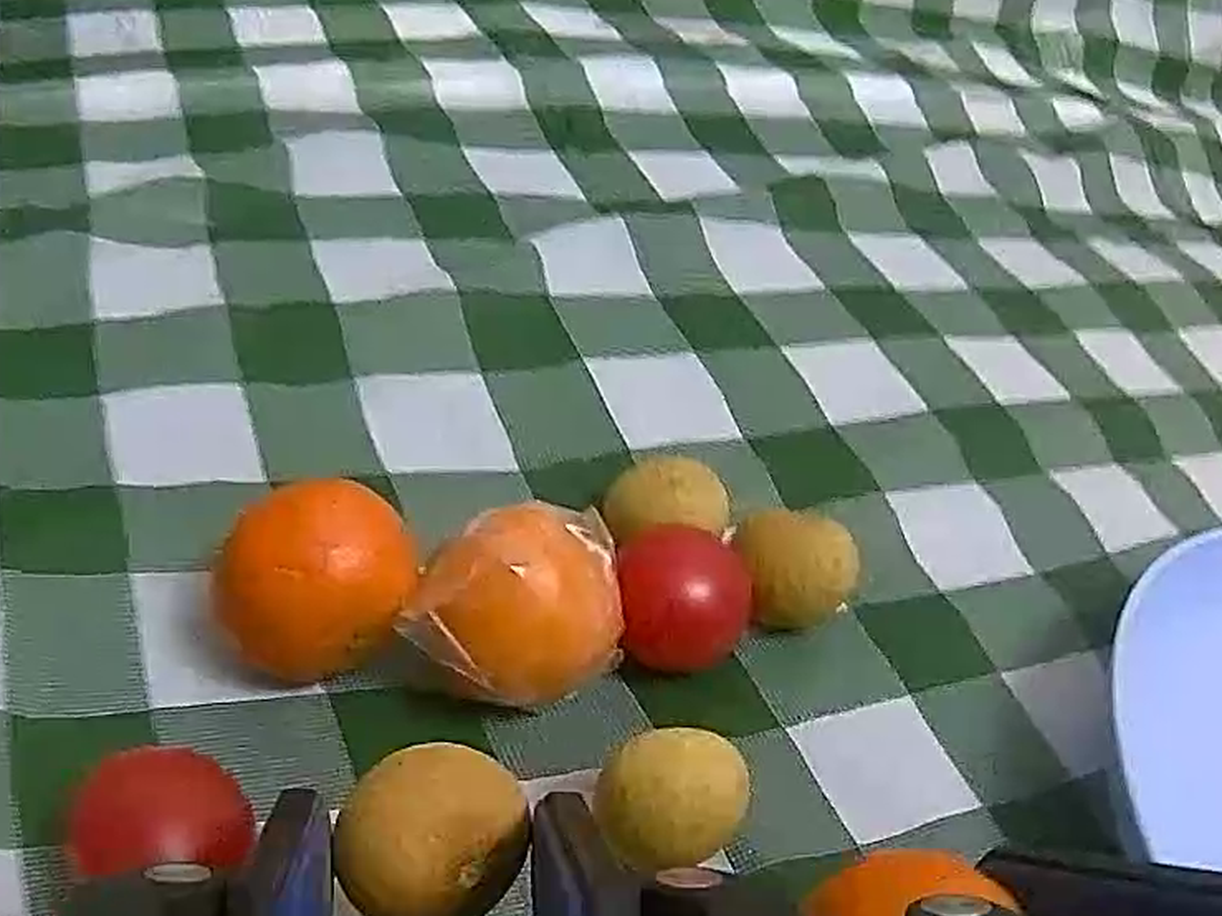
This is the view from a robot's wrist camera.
With x increasing to the right across the image, is the x-coordinate of the small yellow-brown fruit at (430, 840) less than that of the small yellow fruit at (797, 558)?
A) yes
B) no
A
If the wrist rolled 180 degrees so the camera is upside down, would the small yellow-brown fruit at (430, 840) show up to the right or left of the small yellow fruit at (797, 558)?
A) right
B) left
A
Of the statements the small yellow fruit at (797, 558) is nearer or the small yellow-brown fruit at (430, 840) is nearer, regarding closeness to the lens, which one is an error?
A) the small yellow fruit is nearer
B) the small yellow-brown fruit is nearer
A
